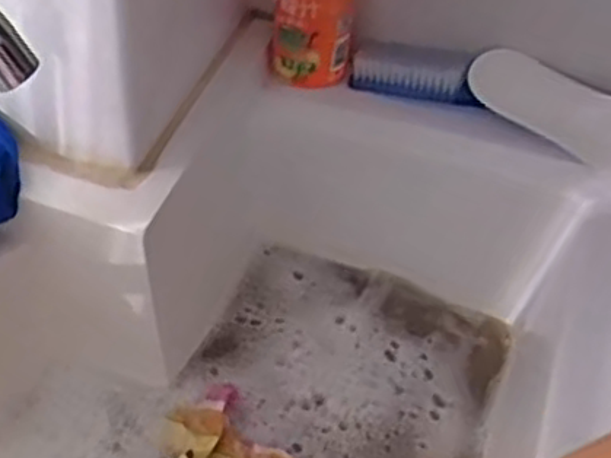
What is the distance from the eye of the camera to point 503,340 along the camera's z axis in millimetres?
807

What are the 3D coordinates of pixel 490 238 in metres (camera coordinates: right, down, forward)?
(0.150, 0.008, 0.788)

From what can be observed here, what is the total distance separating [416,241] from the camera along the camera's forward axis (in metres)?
0.811

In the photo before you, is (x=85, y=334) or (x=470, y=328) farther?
(x=470, y=328)

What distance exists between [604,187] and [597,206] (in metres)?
0.016

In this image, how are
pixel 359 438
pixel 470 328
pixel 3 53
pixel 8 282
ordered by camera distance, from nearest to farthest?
pixel 3 53 < pixel 8 282 < pixel 359 438 < pixel 470 328

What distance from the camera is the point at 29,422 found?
2.245ft

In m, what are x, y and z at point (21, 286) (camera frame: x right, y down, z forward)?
(-0.214, 0.043, 0.663)

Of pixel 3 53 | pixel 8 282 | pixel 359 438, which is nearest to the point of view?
pixel 3 53

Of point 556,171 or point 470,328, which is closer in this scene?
point 556,171

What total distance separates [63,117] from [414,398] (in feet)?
1.171

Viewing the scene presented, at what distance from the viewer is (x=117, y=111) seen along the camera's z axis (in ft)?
2.066

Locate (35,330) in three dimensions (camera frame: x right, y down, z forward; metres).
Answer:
(-0.210, 0.079, 0.689)

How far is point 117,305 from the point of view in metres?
0.684

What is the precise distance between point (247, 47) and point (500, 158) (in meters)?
0.241

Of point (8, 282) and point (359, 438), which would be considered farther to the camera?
point (359, 438)

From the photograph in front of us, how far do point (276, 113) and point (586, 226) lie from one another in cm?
25.4

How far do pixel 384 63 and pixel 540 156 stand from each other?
14.5 cm

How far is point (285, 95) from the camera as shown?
0.771m

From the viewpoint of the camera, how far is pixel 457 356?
2.614 ft

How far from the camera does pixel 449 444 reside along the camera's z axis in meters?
0.730

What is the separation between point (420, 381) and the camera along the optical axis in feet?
2.514

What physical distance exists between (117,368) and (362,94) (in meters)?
0.306
